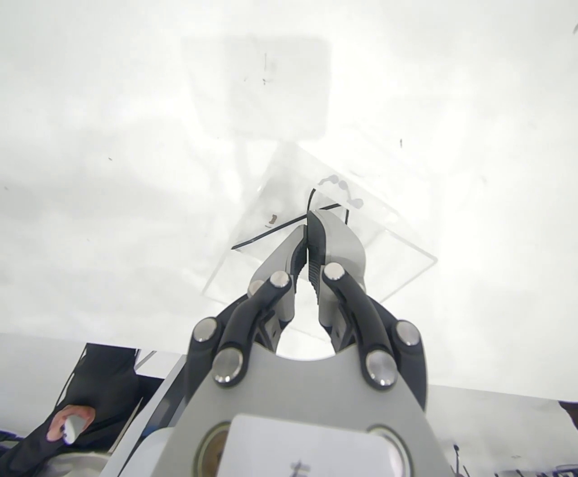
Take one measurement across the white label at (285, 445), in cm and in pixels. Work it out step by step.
Physical size ≈ 3.8 cm
Edge pixels: (225, 445), (392, 445)
Apparent size = 392 − 225 = 167 px
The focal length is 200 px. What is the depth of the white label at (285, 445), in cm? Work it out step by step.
Depth = focal length × physical size / apparent size = 200 × 3.8 / 167 = 4.6 cm
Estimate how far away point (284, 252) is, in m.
0.099
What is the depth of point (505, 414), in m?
1.895
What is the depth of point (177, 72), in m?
0.095
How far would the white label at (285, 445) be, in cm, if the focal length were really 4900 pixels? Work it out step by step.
Depth = focal length × physical size / apparent size = 4900 × 3.8 / 167 = 111.5 cm
